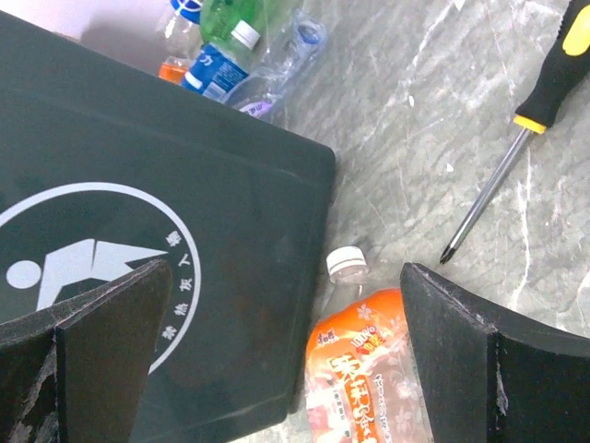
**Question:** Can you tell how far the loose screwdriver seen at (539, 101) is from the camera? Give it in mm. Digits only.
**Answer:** 219

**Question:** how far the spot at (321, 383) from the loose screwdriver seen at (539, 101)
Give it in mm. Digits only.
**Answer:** 227

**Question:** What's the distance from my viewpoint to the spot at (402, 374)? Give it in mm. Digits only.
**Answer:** 238

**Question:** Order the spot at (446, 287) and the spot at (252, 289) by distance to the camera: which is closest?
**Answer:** spot at (446, 287)

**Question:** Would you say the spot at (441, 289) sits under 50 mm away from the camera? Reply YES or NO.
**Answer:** NO

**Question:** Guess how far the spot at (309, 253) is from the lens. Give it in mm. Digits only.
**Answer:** 343

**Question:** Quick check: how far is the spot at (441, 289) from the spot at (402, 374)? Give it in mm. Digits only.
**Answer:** 150

